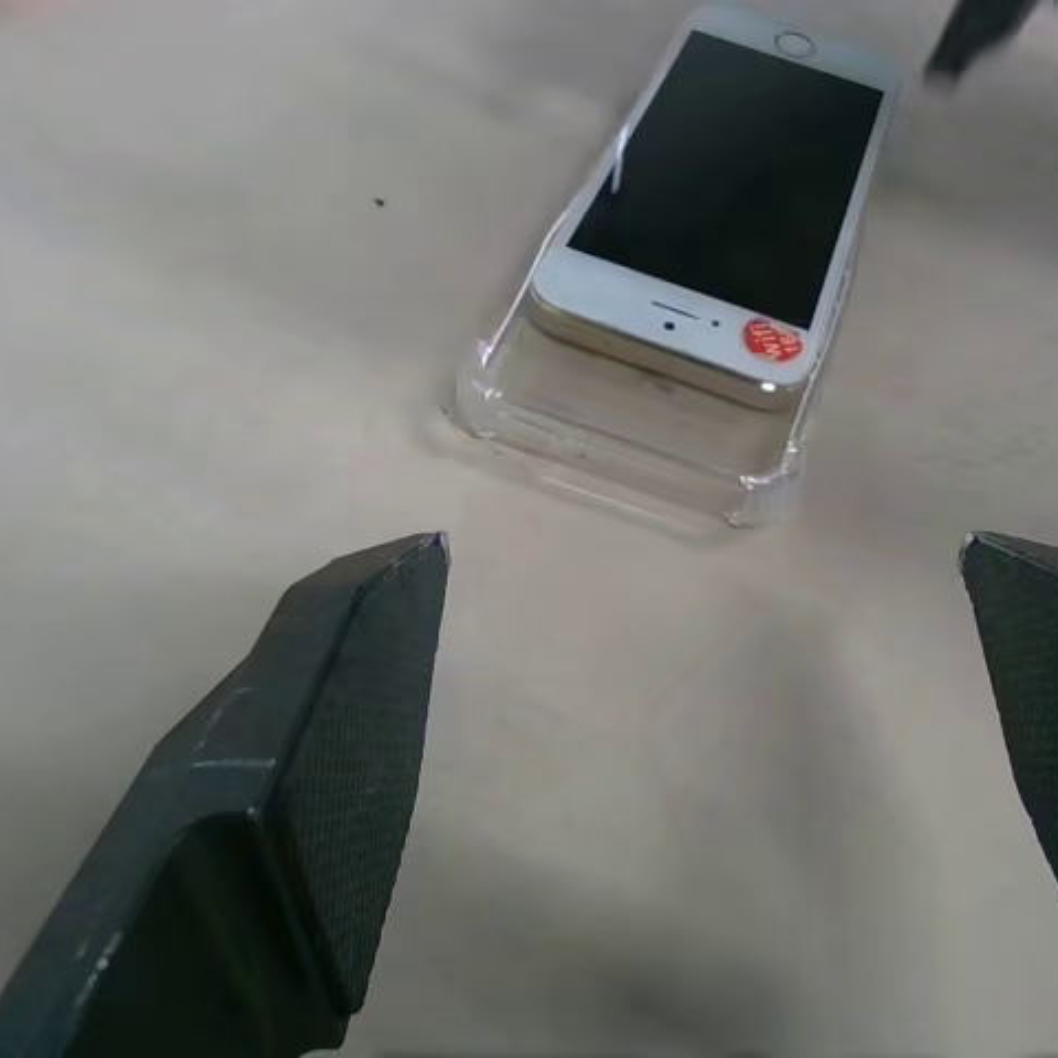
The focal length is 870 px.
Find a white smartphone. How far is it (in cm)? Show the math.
Location: (697, 265)
Edges: (605, 156), (850, 243)
Apparent size = √((850 - 605)² + (243 - 156)²) = 260 px
Physical size ≈ 5.1 cm
Depth = focal length · physical size / apparent size = 870 · 5.1 / 260 = 17.1 cm
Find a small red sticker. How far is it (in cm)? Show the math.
Location: (774, 342)
Edges: (743, 331), (798, 353)
Apparent size = √((798 - 743)² + (353 - 331)²) = 59 px
Physical size ≈ 1.0 cm
Depth = focal length · physical size / apparent size = 870 · 1.0 / 59 = 14.7 cm
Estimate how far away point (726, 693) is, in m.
0.124
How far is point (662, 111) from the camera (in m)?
0.183
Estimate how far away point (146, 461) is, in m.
0.125
